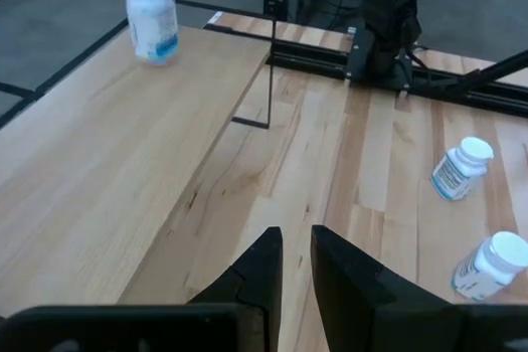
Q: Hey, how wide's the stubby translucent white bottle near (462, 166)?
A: Around 5 centimetres across.
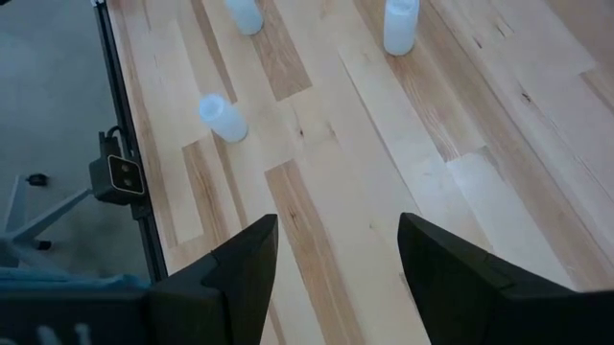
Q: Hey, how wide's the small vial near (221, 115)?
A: Around 3 centimetres across.
